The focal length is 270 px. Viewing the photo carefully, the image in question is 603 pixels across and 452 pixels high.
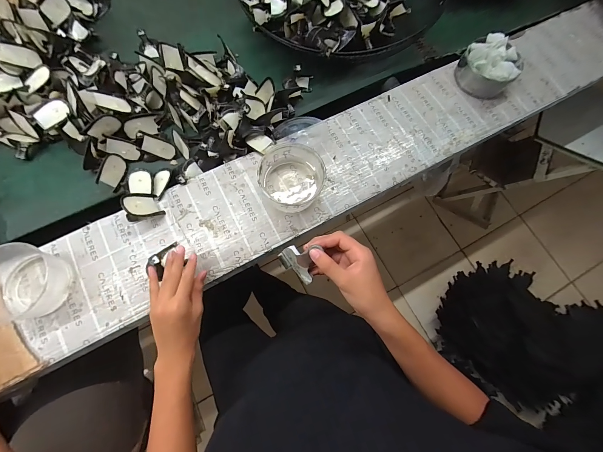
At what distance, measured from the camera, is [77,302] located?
45.8 cm

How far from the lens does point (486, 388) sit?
1.178m

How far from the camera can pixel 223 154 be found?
0.545 metres

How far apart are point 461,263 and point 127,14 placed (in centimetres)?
158.2

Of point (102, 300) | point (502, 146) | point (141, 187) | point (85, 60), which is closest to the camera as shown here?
point (102, 300)

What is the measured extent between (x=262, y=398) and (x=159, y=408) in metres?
0.162

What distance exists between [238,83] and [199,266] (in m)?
0.395

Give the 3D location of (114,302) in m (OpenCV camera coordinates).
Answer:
(-0.314, 0.129, 0.461)

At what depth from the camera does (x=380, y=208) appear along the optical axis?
1513 millimetres

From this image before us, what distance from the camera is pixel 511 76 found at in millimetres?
557

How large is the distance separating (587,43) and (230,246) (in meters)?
1.037

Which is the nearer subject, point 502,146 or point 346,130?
point 346,130

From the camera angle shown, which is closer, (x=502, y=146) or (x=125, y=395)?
(x=125, y=395)

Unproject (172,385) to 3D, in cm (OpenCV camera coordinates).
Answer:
(-18.3, 22.6, 39.0)

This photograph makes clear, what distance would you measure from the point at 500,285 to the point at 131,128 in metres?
1.548

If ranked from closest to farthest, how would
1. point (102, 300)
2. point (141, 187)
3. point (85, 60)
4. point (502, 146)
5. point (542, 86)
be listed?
1. point (102, 300)
2. point (141, 187)
3. point (85, 60)
4. point (542, 86)
5. point (502, 146)

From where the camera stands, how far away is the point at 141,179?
1.741 ft

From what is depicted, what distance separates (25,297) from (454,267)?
4.929 feet

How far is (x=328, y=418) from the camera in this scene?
0.293m

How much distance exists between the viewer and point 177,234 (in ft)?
1.633

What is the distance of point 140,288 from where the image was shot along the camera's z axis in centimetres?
46.9

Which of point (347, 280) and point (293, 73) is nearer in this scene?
point (347, 280)

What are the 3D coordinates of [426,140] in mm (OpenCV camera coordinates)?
(267, -182, 586)
